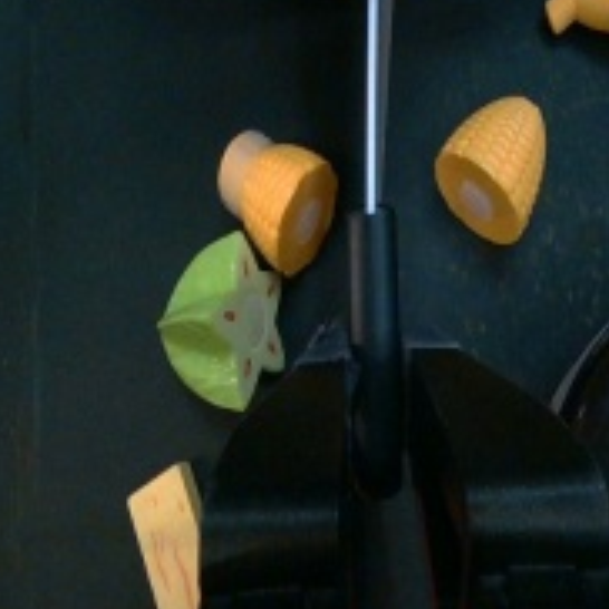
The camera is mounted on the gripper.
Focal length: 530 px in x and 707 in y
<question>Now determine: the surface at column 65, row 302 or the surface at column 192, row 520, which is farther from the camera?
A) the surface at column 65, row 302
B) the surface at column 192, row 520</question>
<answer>A</answer>
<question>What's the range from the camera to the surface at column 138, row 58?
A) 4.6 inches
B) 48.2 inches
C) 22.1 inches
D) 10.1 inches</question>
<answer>D</answer>
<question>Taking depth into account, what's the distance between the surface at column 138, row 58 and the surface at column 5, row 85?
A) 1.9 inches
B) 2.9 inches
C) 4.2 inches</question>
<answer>B</answer>
